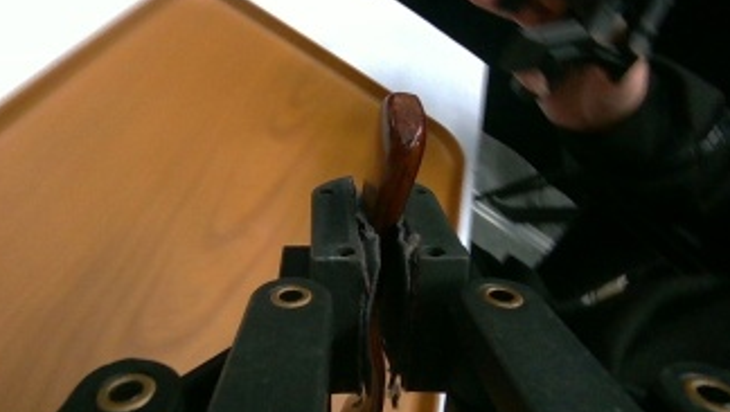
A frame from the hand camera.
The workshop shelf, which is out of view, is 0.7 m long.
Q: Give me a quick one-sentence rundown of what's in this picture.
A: A black gripper holds a glossy reddish-brown piece near a wood-grain tray on a white surface, with a blurry hand and dark clothing off to the right.
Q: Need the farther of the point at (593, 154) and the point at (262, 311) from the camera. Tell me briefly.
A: The farther one is the point at (593, 154).
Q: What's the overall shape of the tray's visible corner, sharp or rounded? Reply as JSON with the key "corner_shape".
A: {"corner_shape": "rounded"}
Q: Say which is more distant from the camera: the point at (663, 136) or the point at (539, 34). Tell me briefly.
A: I'd go with the point at (663, 136).
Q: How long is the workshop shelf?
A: The workshop shelf is 0.7 m long.
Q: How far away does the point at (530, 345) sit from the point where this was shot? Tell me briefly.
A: 6.4 centimeters or so.
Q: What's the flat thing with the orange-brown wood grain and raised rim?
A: a tray
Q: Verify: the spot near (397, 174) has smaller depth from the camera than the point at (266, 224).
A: Yes.
